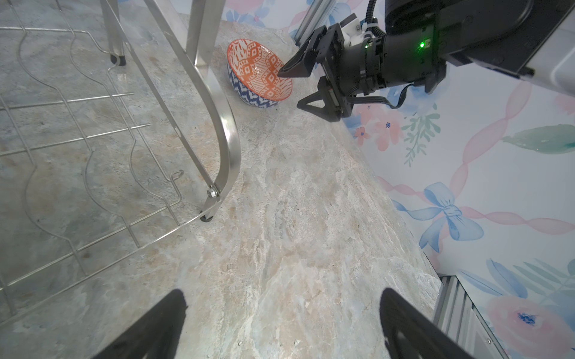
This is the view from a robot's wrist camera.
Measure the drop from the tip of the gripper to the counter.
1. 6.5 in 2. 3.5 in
1. 6.5 in

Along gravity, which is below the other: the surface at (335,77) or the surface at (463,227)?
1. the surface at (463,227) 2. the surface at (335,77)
1. the surface at (463,227)

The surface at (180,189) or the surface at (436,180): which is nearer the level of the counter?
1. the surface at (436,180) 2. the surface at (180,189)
2. the surface at (180,189)

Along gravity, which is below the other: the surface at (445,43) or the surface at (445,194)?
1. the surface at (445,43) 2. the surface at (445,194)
2. the surface at (445,194)

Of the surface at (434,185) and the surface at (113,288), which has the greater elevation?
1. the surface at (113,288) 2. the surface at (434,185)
2. the surface at (434,185)

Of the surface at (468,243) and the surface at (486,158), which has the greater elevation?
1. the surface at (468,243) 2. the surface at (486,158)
2. the surface at (486,158)

